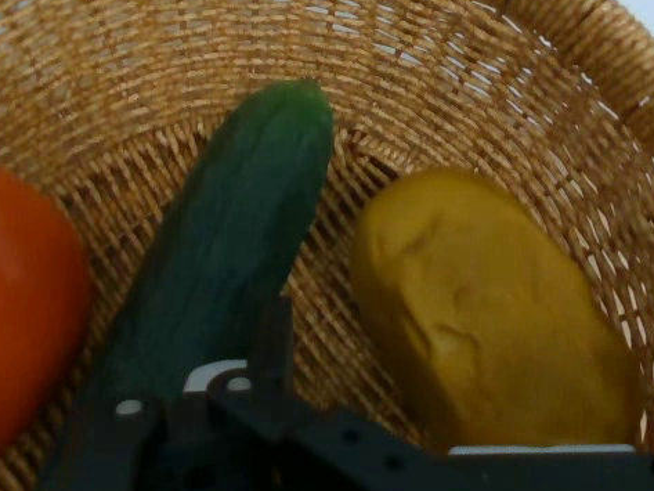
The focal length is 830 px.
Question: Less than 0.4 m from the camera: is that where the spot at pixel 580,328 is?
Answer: yes

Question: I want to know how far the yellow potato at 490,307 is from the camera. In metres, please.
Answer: approx. 0.20 m

